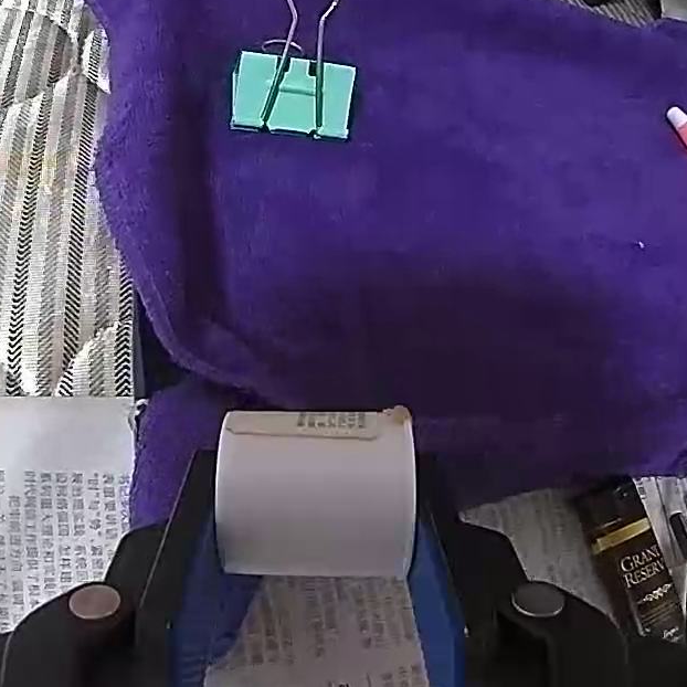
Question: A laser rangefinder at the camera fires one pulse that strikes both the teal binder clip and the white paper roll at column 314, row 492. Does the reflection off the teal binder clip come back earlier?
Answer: No

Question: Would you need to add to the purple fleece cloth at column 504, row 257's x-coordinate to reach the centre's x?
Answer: No

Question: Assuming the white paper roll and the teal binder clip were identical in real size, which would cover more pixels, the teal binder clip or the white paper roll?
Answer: The white paper roll

